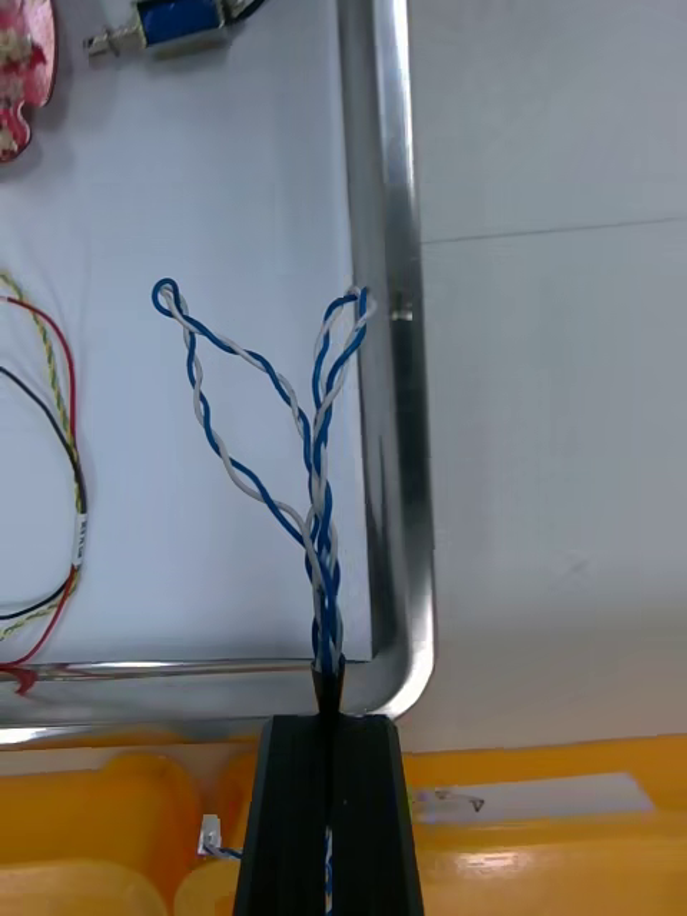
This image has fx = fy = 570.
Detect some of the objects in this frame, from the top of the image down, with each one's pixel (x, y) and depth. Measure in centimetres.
- red black yellow wire: [62, 421], 23.5 cm
- metal tray: [216, 700], 24.1 cm
- orange plastic bin: [118, 839], 22.1 cm
- orange plastic bin: [630, 863], 19.7 cm

